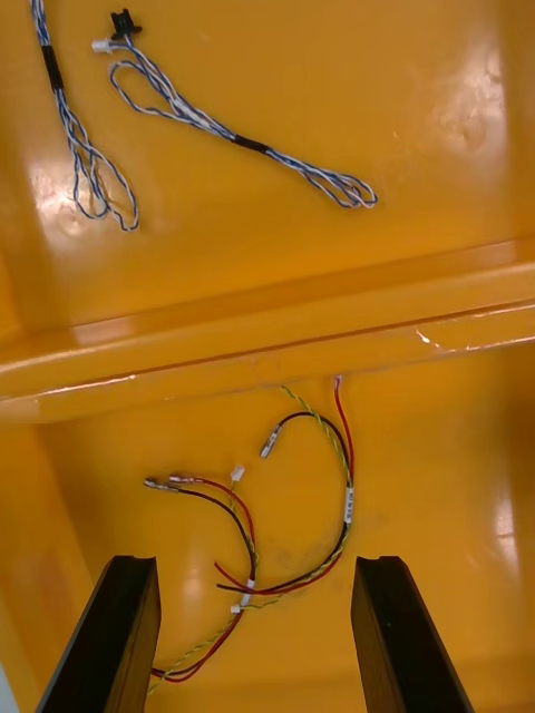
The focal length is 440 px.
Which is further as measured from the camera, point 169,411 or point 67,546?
point 67,546

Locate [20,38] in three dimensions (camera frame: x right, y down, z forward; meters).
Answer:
(-0.118, -0.158, 0.216)

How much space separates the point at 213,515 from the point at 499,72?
283 millimetres

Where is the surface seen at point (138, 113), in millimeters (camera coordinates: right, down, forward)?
(-61, -124, 222)

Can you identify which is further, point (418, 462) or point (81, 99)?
point (418, 462)

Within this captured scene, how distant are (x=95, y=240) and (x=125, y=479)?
14.3cm

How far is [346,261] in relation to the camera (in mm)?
235

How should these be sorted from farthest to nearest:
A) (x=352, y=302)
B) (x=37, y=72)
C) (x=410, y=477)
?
1. (x=410, y=477)
2. (x=37, y=72)
3. (x=352, y=302)

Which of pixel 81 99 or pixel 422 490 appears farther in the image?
pixel 422 490

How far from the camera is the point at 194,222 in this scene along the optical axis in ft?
0.765

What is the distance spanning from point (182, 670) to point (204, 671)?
15 mm

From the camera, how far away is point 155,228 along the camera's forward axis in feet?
0.772

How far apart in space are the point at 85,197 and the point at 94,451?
14.7cm

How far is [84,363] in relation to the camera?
189mm

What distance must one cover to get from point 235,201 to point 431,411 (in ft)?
0.523

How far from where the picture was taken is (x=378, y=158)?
0.221m

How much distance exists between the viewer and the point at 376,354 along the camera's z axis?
0.590ft

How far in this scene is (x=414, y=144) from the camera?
0.219 meters

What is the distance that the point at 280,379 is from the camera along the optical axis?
0.606 ft

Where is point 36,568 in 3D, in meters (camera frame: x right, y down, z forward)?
(-0.126, 0.121, 0.248)

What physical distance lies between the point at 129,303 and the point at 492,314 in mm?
181

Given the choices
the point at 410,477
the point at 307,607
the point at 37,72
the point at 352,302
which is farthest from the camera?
the point at 307,607

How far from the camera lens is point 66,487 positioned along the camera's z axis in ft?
0.904
